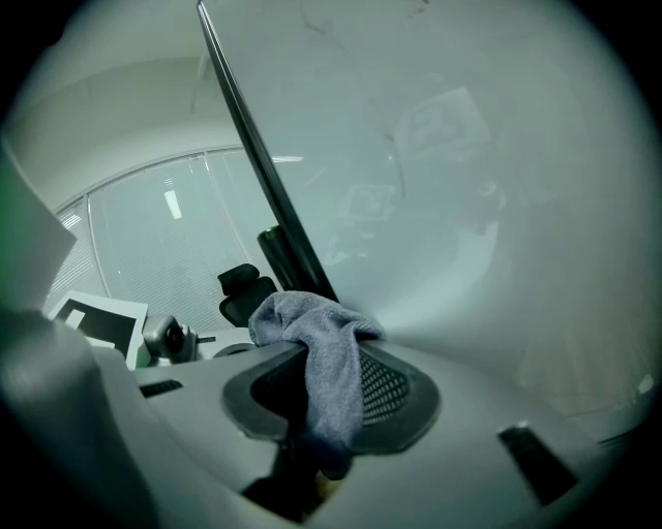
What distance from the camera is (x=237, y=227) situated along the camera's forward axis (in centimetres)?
116.8

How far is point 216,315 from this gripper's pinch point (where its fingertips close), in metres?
1.239

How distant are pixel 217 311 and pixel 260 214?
893 millimetres

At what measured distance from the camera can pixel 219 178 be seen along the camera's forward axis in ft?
3.581

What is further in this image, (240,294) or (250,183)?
(250,183)

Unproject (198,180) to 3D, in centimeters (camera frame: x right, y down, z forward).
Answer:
(-111.2, -68.8, 96.7)

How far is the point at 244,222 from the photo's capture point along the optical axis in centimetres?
121.3

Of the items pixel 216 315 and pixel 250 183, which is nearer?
pixel 216 315

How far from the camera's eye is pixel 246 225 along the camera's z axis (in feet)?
4.009

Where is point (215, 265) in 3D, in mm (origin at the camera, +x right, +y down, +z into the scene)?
(-881, 18, 1023)

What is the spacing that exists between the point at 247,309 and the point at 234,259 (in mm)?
432

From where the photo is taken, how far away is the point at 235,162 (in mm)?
1187

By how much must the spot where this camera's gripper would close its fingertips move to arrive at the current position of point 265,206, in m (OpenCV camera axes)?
(-0.617, -0.587, 1.246)

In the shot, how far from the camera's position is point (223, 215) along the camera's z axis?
1.103 meters

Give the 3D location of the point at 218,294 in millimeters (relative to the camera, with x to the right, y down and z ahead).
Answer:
(-843, 242, 1001)

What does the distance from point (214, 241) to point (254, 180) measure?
2.307 ft

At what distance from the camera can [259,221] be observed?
1.300m

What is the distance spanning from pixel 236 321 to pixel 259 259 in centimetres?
56.5

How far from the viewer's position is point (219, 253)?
1054 millimetres

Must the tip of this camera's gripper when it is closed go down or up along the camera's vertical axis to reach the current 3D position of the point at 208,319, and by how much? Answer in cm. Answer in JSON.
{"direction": "down", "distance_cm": 35.9}

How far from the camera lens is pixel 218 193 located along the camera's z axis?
1.084m

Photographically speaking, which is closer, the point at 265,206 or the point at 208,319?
the point at 208,319

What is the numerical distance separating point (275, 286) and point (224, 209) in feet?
2.588

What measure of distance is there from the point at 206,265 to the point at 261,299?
497mm
